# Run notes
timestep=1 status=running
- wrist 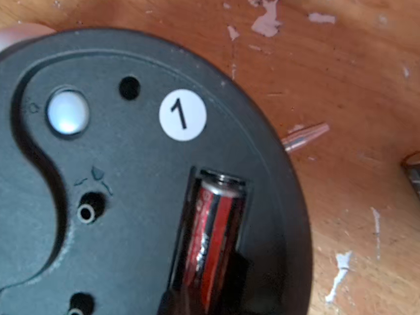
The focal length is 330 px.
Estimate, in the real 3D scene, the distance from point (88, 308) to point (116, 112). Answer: ~0.055 m
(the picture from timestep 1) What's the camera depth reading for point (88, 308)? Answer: The camera is 0.100 m from point (88, 308).
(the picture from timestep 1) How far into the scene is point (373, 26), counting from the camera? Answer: 0.127 m or so.
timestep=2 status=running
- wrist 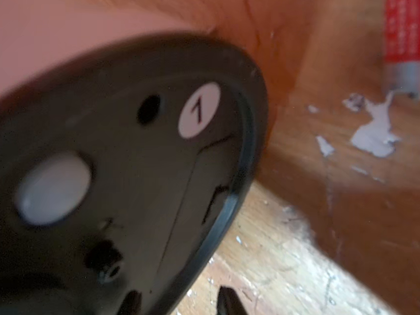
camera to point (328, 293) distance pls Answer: It's roughly 0.113 m from the lens.
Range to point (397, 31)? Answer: It's 0.072 m away.
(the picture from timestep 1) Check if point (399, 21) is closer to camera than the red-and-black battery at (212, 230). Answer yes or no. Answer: no
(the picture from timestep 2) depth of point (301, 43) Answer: It's about 0.099 m away.
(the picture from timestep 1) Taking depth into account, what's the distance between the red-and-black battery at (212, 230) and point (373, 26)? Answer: The distance is about 0.096 m.
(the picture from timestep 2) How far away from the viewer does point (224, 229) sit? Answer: Looks like 0.128 m.
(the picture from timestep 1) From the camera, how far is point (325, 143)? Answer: Estimated at 0.137 m.
